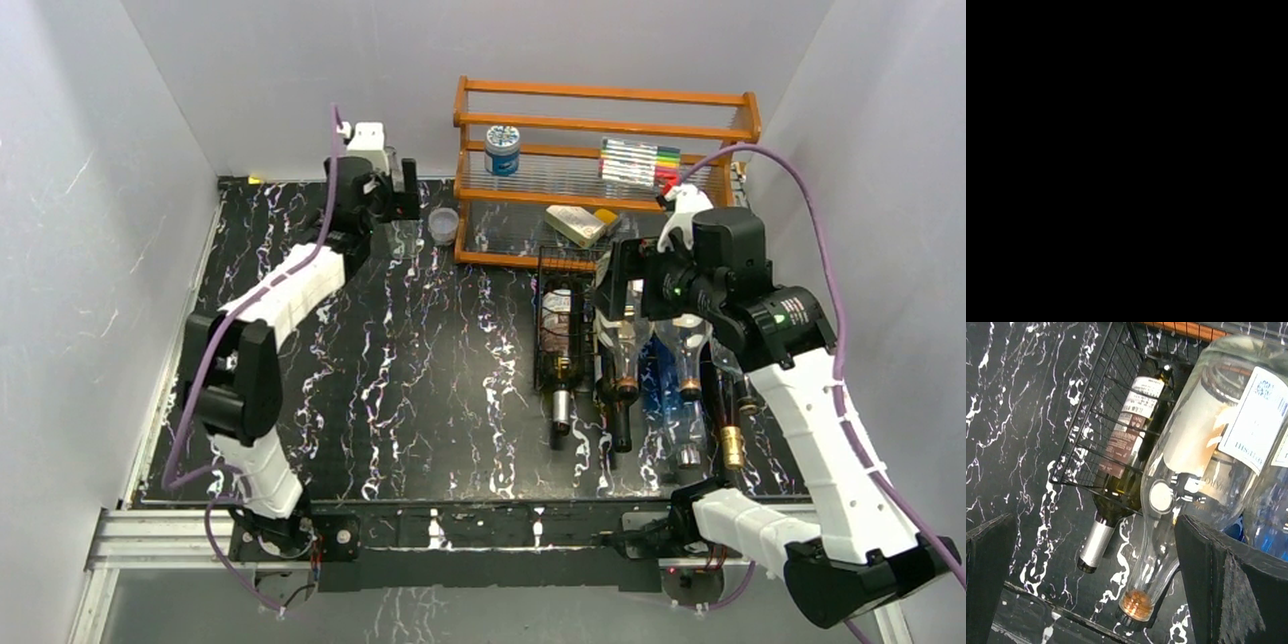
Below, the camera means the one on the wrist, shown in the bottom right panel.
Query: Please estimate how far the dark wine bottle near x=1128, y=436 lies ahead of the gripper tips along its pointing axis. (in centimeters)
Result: The dark wine bottle near x=1128, y=436 is 18.6 cm ahead.
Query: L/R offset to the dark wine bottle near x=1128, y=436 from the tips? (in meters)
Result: Roughly 0.031 m to the right.
